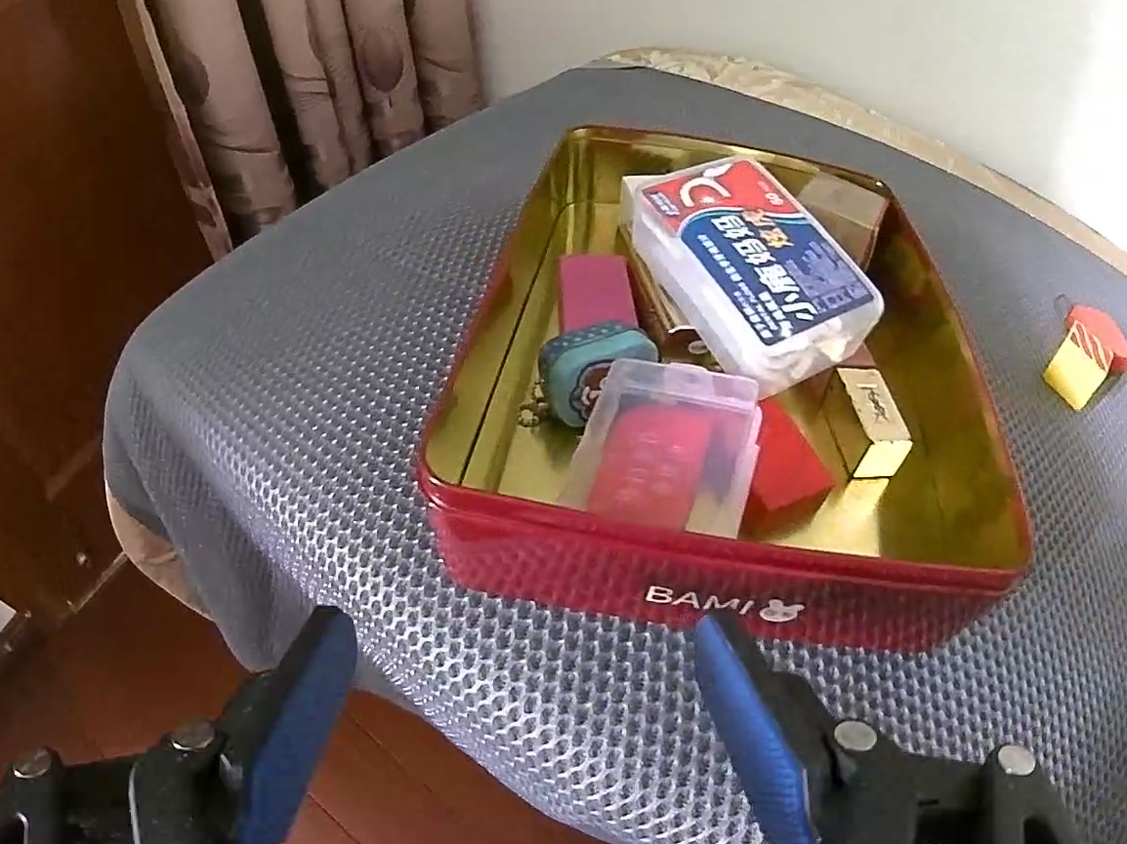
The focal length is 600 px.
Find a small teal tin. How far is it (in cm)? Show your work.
Pixel: (573, 361)
Endpoints: (547, 400), (629, 325)
Span in pixels = √((629 - 547)² + (400 - 325)²) = 111 px
Actual span ≈ 4.1 cm
Distance = focal length × actual span / span in pixels = 600 × 4.1 / 111 = 22.2 cm
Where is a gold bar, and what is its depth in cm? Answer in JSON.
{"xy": [872, 435], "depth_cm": 19.8}
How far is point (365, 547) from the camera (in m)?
0.22
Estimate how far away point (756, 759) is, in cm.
7.8
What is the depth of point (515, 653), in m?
0.19
